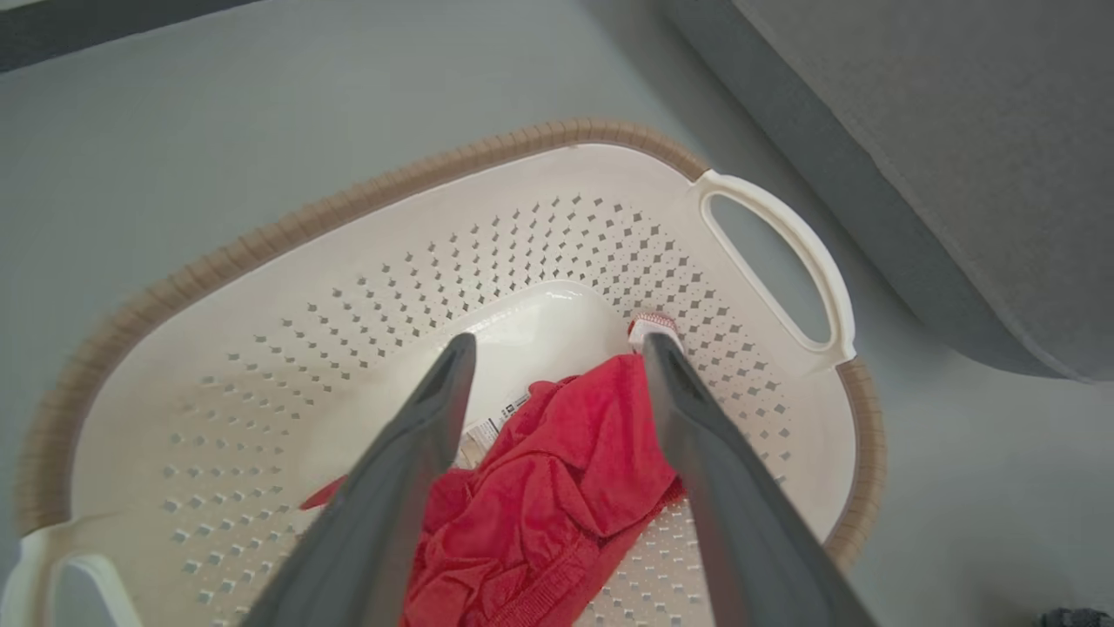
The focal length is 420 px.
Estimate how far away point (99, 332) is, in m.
0.124
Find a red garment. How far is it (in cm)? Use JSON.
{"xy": [540, 516], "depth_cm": 21.9}
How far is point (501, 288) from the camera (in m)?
0.284
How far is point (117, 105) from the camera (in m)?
0.264
